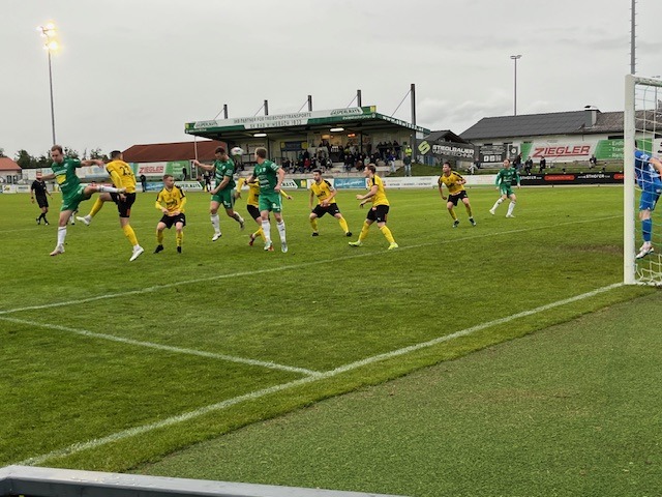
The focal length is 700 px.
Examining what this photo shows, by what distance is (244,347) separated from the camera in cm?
701

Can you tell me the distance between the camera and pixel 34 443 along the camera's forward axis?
448 cm

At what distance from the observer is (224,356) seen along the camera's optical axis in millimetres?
6672

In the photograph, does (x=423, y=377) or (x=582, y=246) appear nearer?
(x=423, y=377)

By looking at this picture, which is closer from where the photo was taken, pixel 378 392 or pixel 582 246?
pixel 378 392

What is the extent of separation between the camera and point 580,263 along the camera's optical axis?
39.3 ft

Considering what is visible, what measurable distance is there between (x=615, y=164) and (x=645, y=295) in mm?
50233

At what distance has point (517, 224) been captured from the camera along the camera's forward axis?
20312mm

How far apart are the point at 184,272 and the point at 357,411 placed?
808cm

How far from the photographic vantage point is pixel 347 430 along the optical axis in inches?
179

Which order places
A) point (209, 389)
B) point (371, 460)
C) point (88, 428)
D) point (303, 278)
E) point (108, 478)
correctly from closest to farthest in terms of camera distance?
point (108, 478)
point (371, 460)
point (88, 428)
point (209, 389)
point (303, 278)

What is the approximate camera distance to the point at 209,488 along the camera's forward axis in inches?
80.0

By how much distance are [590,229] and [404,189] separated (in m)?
33.6

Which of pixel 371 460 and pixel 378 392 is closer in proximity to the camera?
pixel 371 460

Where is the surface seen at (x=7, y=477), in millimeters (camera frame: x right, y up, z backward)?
(-1015, -719, -2199)

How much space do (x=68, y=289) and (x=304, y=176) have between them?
185 ft

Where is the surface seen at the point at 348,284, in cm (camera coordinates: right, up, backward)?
(26, -55, -1073)

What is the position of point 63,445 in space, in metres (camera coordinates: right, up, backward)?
(-1.69, -1.25, -4.44)

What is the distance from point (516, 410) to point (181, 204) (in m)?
11.9

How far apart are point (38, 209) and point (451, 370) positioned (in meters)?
34.4

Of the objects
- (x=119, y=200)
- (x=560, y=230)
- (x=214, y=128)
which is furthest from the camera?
(x=214, y=128)

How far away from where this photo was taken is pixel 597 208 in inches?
1005

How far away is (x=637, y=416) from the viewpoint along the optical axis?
4.51 meters
